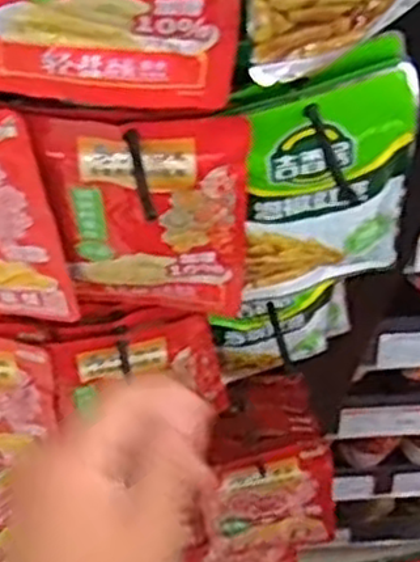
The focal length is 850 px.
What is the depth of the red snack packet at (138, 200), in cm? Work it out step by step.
Edge pixels: (29, 133), (250, 133)
Physical span ~ 12.1 cm
Apparent span = 250 - 29 = 221 px
Distance from the camera = focal length * physical span / apparent span = 850 * 12.1 / 221 = 46.5 cm
